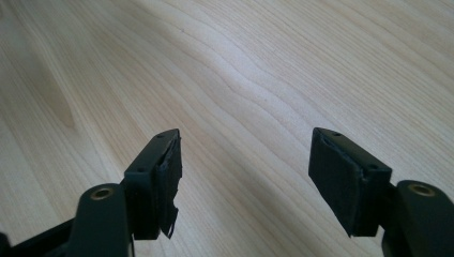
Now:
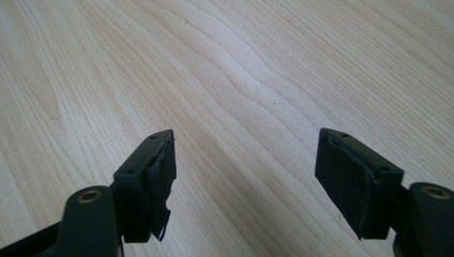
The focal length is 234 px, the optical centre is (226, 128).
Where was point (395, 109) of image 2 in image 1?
[375, 98]
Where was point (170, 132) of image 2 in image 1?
[177, 131]
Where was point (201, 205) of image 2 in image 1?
[206, 194]
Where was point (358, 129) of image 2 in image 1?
[342, 118]
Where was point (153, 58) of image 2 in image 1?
[154, 66]
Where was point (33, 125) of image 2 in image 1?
[51, 133]
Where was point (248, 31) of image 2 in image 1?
[240, 35]
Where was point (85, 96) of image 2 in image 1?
[95, 105]
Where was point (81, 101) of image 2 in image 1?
[92, 109]
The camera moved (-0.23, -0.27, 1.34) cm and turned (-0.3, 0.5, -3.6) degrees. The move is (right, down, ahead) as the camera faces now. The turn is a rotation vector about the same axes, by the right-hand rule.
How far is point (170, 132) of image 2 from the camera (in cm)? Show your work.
Same point in image 1: (177, 131)
Lens distortion: small
Without the rotation = (177, 131) rotated by (0.3, -0.5, 3.6) degrees = (175, 127)
Disparity in x = 175 - 170 = 5 px, too small to triangulate
Depth by eye ≈ 9.6 cm
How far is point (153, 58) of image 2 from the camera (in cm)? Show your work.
Same point in image 1: (154, 66)
Lens distortion: small
Without the rotation = (154, 66) rotated by (0.3, -0.5, 3.6) degrees = (156, 60)
Disparity in x = 156 - 153 = 3 px, too small to triangulate
Depth by eye ≈ 16.6 cm
